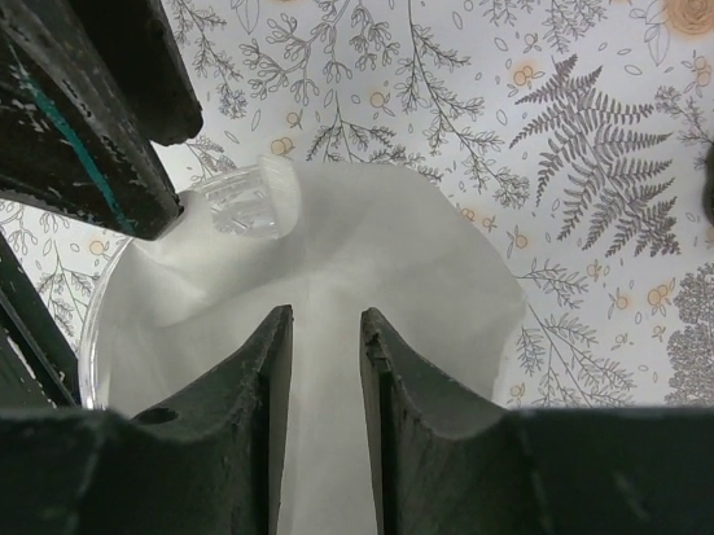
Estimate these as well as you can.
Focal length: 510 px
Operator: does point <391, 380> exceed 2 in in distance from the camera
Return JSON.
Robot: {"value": true}
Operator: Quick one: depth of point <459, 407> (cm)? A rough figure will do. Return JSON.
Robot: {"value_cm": 8}
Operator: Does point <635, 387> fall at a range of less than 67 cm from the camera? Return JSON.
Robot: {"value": true}
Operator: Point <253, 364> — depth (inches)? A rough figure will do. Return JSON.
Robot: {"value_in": 4}
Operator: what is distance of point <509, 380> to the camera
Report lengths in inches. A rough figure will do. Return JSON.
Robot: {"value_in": 14}
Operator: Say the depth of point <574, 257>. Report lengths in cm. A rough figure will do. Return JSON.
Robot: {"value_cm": 35}
